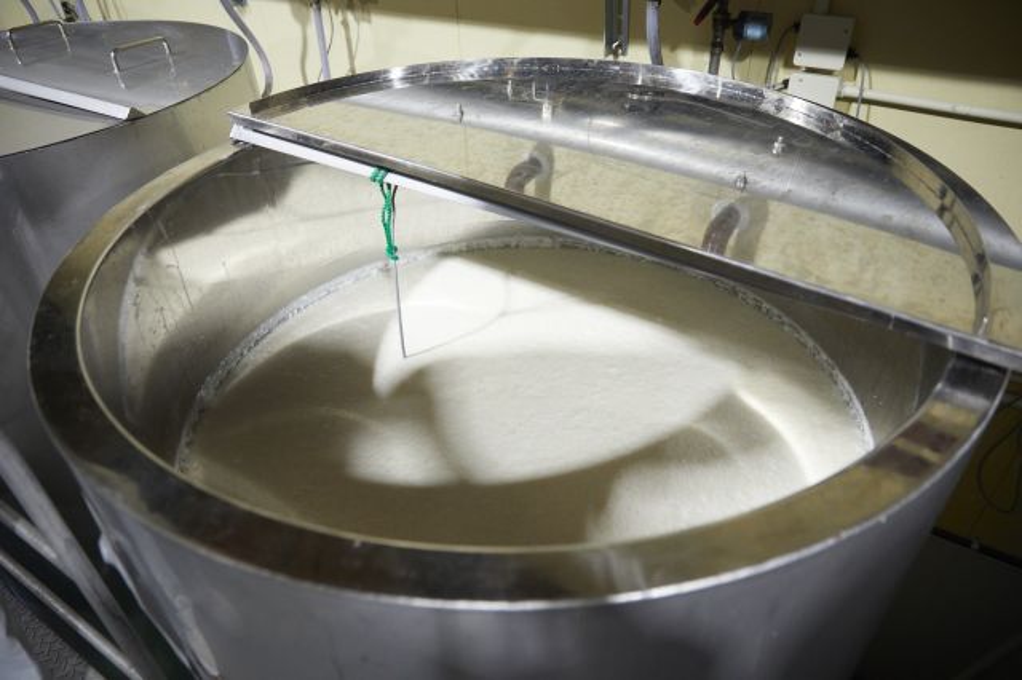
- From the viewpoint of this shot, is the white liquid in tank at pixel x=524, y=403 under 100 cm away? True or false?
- False.
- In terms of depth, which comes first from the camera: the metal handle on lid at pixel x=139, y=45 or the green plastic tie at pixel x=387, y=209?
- The green plastic tie.
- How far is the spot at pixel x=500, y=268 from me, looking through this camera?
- Approximately 214.1 cm.
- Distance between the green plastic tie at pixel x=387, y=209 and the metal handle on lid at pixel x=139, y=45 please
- Approximately 104.0 cm.
